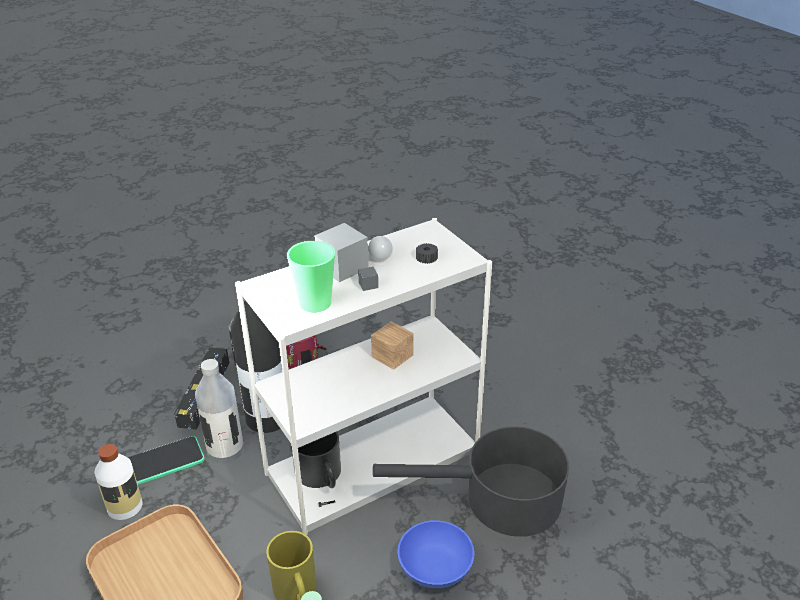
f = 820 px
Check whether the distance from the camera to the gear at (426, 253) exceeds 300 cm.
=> no
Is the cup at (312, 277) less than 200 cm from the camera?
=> yes
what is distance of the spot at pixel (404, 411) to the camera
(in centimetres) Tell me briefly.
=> Somewhere near 162 cm.
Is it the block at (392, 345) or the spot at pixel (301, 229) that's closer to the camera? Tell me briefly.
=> The block at (392, 345), by the look of it.
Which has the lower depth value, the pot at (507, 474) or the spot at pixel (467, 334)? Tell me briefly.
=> Going with the pot at (507, 474).
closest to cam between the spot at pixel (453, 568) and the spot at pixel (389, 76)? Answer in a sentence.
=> That's the spot at pixel (453, 568).
